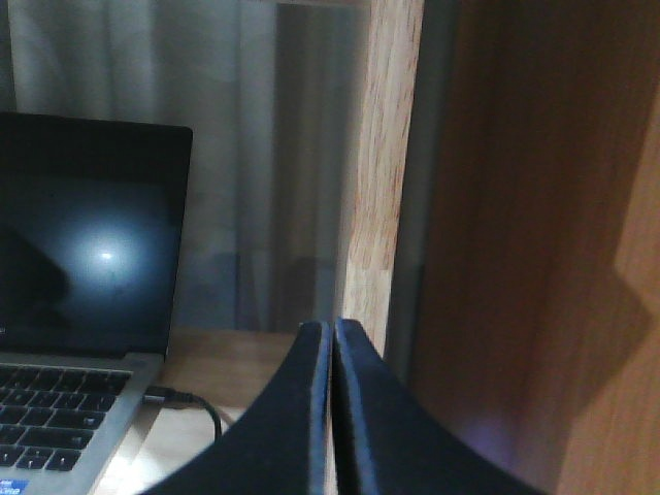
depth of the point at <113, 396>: 39cm.
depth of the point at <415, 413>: 8cm.
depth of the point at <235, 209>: 60cm.
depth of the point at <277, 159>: 59cm.
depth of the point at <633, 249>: 27cm.
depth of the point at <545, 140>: 36cm.
